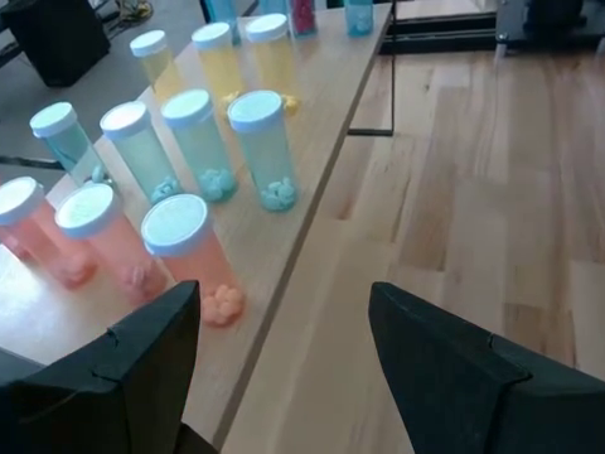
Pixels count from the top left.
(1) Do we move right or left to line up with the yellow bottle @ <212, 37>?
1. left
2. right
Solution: 1
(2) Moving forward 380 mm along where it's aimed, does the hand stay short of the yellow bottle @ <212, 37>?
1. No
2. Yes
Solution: 1
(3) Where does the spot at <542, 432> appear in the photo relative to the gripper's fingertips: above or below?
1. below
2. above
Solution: 1
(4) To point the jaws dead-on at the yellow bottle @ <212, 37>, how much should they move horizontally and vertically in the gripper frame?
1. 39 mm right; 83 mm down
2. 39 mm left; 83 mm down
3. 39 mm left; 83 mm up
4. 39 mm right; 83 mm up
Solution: 3
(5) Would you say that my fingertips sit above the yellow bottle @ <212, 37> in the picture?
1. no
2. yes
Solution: 1
